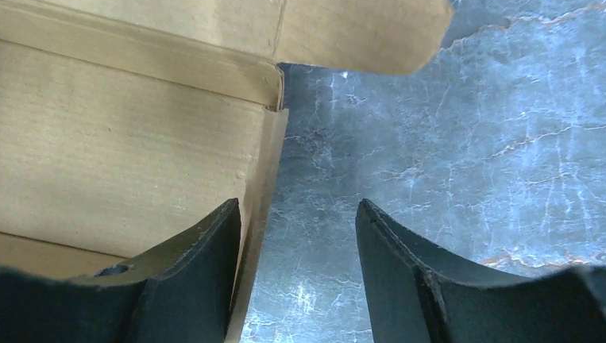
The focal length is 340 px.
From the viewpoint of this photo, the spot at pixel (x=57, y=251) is 0.16 metres away.
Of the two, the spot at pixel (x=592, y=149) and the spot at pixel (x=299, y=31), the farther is the spot at pixel (x=592, y=149).
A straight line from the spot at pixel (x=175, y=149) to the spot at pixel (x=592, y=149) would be 0.21 metres long.
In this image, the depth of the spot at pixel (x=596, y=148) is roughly 0.17 metres.
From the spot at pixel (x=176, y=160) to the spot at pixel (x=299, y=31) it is 0.08 metres.
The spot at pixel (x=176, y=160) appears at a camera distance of 0.16 metres.
